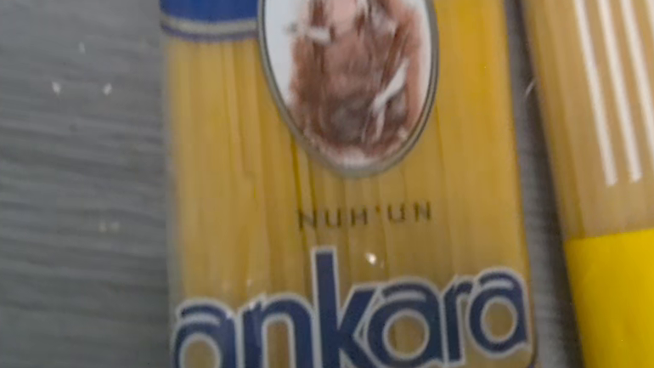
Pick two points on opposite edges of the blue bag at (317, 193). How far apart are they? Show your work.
Physical size ≈ 7.5 cm
Endpoints: (172, 206), (520, 177)
Apparent size = sqrt((520 - 172)^2 + (206 - 177)^2) = 349 px
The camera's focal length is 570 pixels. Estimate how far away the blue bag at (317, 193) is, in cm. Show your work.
Depth = focal length * physical size / apparent size = 570 * 7.5 / 349 = 12.2 cm
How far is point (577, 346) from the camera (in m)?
0.15
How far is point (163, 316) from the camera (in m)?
0.13
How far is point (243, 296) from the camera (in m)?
0.11
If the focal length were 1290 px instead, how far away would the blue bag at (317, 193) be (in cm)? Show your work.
Depth = focal length * physical size / apparent size = 1290 * 7.5 / 349 = 27.7 cm
